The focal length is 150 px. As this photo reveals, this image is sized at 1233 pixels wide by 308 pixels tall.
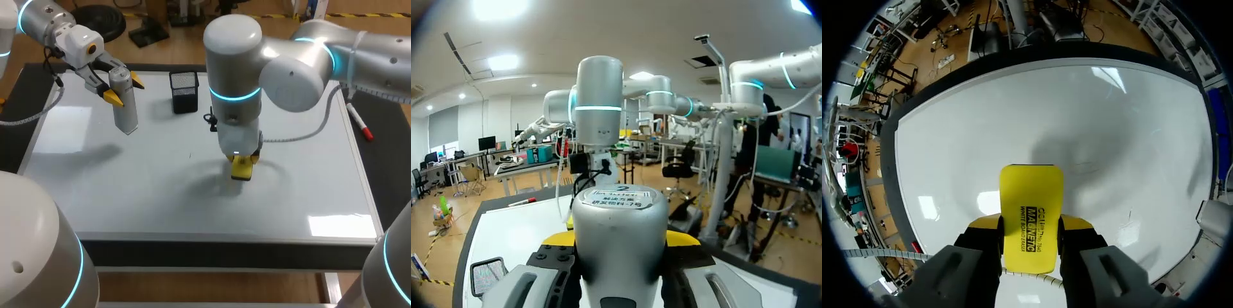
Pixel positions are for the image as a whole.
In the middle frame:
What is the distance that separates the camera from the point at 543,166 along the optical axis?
1441 mm

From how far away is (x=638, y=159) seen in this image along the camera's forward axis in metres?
4.580

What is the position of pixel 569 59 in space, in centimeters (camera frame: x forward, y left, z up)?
(279.1, 101.7, 207.0)

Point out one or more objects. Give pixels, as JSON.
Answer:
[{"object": "white label", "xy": [618, 198]}]

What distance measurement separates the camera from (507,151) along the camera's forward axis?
3.774 m

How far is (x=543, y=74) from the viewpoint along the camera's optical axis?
328.0cm

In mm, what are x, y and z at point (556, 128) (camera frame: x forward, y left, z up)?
(1530, 625, 275)

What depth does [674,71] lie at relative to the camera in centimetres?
335.5

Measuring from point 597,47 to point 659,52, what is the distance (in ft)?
4.000

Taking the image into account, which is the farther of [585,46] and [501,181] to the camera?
[501,181]

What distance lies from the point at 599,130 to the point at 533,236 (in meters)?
0.370

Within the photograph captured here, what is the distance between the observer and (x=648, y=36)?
1951 mm

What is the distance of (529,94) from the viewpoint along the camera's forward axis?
4263 mm

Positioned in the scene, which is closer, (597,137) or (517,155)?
(597,137)

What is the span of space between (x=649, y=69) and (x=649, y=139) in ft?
6.340

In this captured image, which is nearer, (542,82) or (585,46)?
(585,46)

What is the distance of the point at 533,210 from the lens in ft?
1.720

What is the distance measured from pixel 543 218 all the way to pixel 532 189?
1.886 metres
